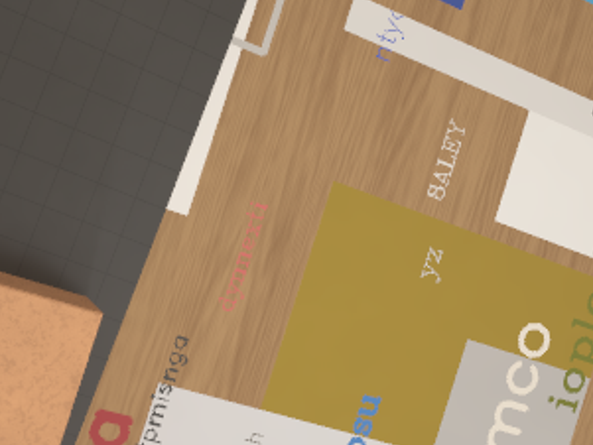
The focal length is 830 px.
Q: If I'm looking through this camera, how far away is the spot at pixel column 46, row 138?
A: 13.8 inches
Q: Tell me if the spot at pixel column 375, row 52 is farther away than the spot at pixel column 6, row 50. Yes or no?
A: yes
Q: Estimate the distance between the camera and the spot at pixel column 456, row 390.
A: 17.2 inches
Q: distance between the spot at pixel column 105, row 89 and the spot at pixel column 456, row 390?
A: 9.2 inches
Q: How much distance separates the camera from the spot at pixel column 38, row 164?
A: 13.8 inches
